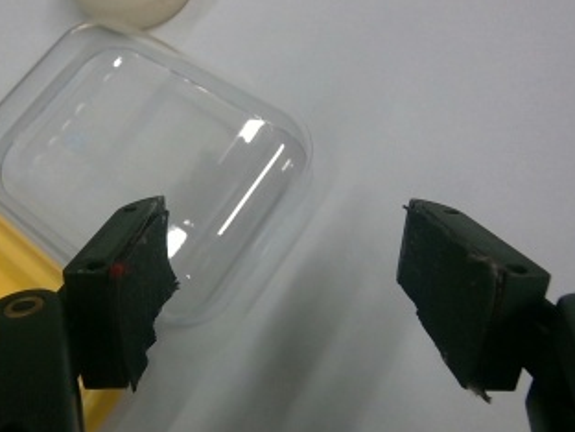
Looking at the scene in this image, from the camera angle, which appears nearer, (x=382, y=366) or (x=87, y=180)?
(x=382, y=366)

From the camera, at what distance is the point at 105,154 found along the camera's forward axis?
0.178m

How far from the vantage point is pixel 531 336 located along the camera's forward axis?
0.236 feet

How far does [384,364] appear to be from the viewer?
0.147m

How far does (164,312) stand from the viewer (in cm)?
15.4

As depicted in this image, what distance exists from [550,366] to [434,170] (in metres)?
0.112

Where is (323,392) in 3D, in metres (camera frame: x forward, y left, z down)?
(0.144, -0.012, 0.063)

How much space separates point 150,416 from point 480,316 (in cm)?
12.3

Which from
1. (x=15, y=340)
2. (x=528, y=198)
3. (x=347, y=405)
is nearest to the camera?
(x=15, y=340)

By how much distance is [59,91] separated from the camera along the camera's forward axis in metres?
0.190

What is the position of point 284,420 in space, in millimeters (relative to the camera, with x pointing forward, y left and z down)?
(142, 1, 72)

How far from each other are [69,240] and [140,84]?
0.082 m

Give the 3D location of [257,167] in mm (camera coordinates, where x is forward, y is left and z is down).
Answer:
(172, 13, -21)

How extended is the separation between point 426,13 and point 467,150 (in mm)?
73

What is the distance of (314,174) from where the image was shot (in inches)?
6.71

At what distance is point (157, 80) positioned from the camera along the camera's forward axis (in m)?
0.189

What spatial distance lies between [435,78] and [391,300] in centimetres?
10.0

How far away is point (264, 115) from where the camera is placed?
180 millimetres

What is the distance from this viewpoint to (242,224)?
165mm

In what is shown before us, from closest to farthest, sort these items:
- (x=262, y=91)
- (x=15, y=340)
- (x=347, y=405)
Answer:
(x=15, y=340), (x=347, y=405), (x=262, y=91)

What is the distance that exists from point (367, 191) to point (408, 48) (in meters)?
0.073

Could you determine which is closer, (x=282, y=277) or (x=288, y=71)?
(x=282, y=277)

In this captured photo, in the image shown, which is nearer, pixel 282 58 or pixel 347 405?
pixel 347 405
